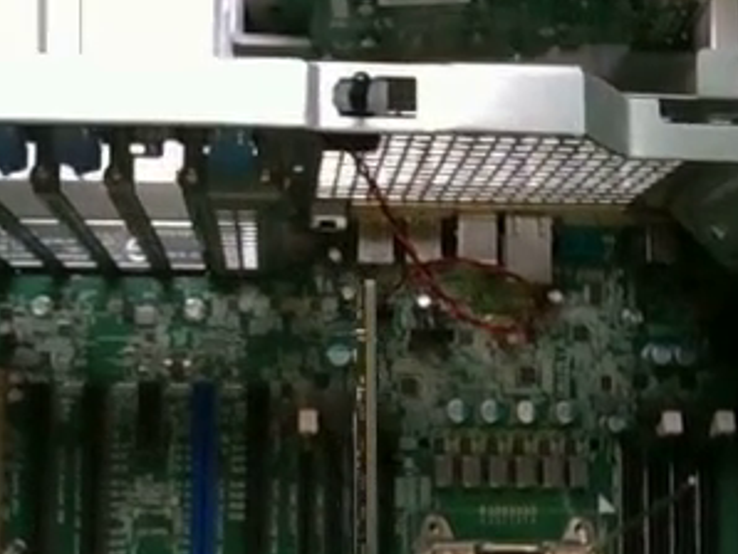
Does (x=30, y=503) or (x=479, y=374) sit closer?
(x=30, y=503)

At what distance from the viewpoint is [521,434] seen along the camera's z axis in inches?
14.84

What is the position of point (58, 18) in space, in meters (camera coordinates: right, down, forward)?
(-0.130, -0.107, 0.412)

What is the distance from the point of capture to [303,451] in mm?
366

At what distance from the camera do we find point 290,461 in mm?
366

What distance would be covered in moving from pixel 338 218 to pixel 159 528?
134 millimetres

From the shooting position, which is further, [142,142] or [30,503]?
[30,503]

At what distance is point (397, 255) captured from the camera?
0.381 m

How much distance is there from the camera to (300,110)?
9.23 inches

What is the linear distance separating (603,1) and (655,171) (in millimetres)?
70

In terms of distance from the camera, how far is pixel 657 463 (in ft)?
1.239

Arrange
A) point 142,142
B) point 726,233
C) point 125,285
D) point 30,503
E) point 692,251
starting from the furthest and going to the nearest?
point 692,251 > point 125,285 > point 30,503 > point 726,233 > point 142,142

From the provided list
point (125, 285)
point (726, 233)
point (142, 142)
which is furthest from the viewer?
point (125, 285)

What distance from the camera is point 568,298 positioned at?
1.279 ft

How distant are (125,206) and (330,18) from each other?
125mm

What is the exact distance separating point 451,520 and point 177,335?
127mm

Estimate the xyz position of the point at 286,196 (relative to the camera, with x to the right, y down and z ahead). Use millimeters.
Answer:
(-24, -22, 281)

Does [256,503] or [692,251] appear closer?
[256,503]

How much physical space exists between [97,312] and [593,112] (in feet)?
0.684

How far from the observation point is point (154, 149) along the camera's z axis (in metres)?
0.270

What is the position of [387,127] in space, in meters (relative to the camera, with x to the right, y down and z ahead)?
(0.004, -0.035, 0.238)

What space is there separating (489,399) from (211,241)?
128 millimetres

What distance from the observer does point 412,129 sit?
0.783 ft
